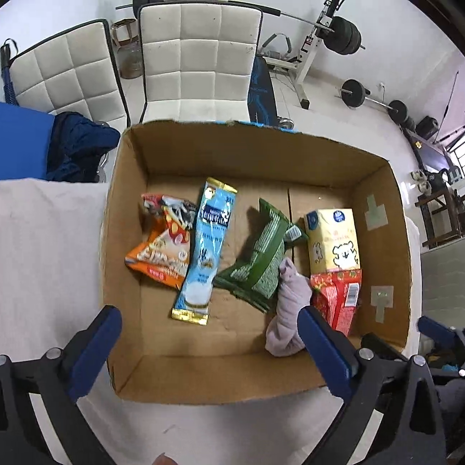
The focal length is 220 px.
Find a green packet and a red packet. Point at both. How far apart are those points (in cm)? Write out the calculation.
Green packet: pixel (260, 258), depth ≈ 21.9 cm
Red packet: pixel (339, 297), depth ≈ 20.6 cm
Offset across the image ≈ 10.0 cm
Depth offset = 21.9 - 20.6 = 1.3 cm
Straight-line distance = √(offset across the image² + depth offset²) = √(10.0² + 1.3²) = 10.1 cm
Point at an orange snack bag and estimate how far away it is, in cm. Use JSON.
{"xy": [158, 250], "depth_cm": 20.1}
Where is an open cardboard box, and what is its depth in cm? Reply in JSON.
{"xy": [382, 229], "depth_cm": 21.7}
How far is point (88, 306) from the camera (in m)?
0.225
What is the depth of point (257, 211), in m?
0.265
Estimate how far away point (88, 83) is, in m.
0.463
